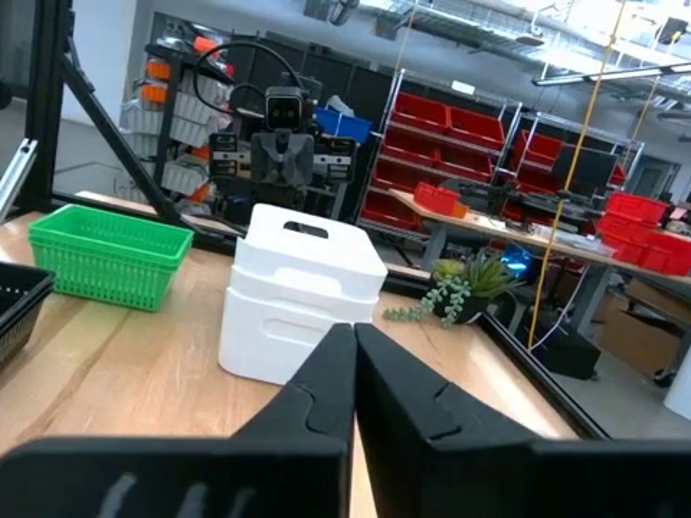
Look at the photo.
closer: the point at (x=331, y=294) or the point at (x=543, y=65): the point at (x=331, y=294)
distance camera to the point at (x=654, y=305): 3.16 m
range the point at (x=170, y=107) to the point at (x=380, y=226): 2.37 m
